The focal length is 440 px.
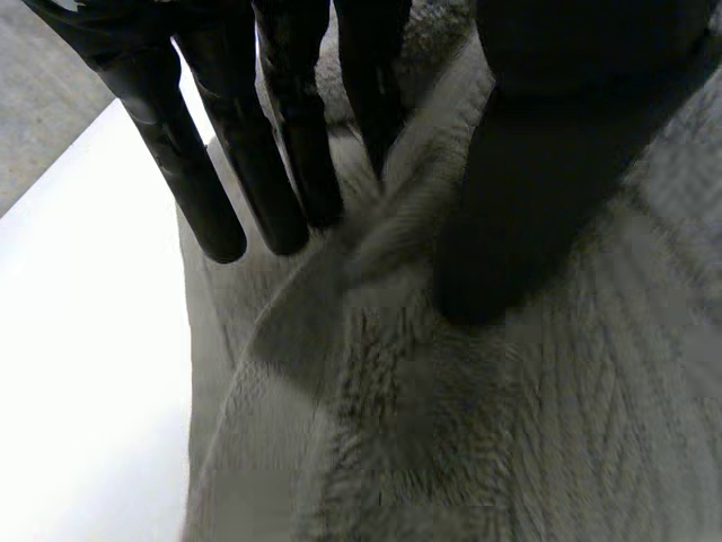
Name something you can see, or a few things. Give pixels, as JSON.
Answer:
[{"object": "cloth", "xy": [384, 237]}]

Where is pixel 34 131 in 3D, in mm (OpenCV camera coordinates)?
(-368, -161, 493)

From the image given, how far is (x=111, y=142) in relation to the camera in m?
0.483

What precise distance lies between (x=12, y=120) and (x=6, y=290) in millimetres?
207

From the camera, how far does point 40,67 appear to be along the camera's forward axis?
48.6cm

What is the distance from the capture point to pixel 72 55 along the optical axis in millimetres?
506

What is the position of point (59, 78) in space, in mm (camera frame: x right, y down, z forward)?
(-346, -224, 501)

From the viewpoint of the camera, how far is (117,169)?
1.462 feet

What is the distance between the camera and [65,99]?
0.509 meters

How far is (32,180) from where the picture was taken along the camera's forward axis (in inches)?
19.57

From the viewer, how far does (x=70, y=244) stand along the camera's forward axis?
402 millimetres

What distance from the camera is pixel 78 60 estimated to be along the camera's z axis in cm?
51.1

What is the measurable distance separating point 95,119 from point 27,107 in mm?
66
